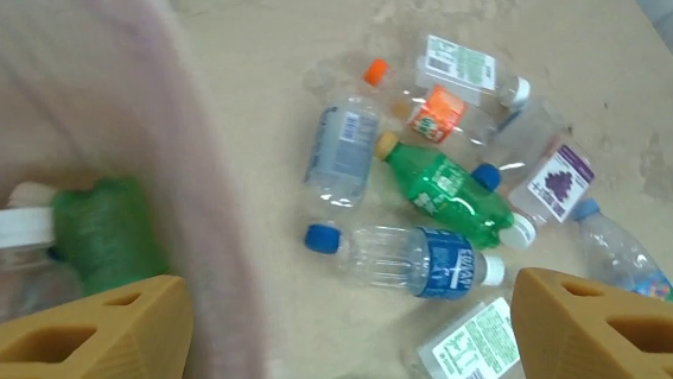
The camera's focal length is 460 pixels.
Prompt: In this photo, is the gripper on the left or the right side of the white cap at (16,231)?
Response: right

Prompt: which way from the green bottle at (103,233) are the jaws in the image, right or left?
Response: right

